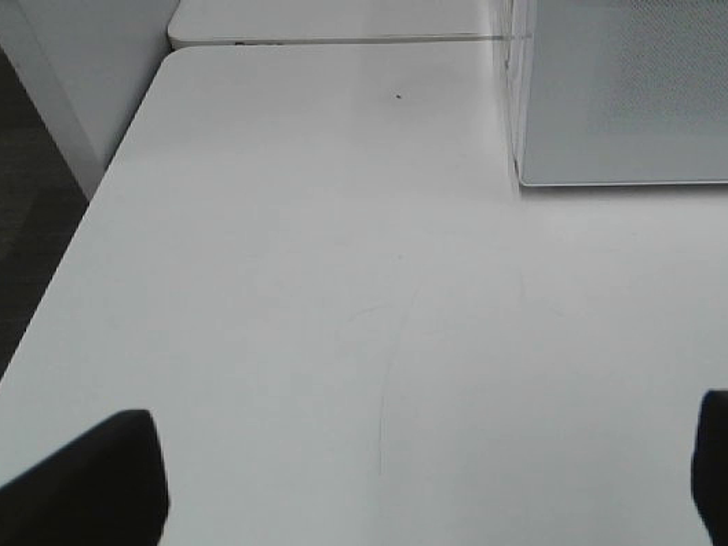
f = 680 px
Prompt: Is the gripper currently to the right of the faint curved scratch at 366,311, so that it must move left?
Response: Yes

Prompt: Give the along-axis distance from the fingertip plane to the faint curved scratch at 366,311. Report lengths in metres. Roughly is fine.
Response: 0.33m forward.

